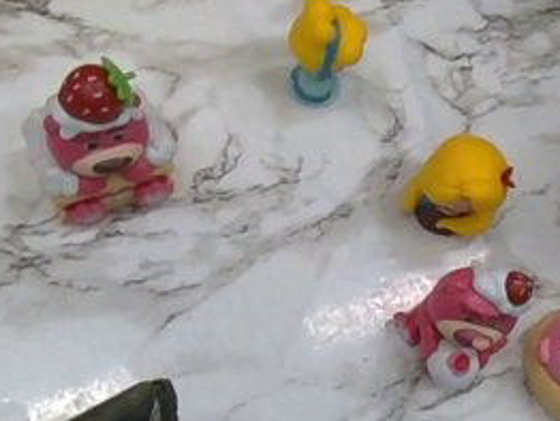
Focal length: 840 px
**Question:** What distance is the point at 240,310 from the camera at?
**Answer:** Approximately 36.2 cm

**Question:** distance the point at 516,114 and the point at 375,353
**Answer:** Approximately 14.4 cm

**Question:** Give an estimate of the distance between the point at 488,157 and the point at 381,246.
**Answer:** Approximately 6.7 cm

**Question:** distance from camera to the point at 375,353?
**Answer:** Approximately 36.2 cm

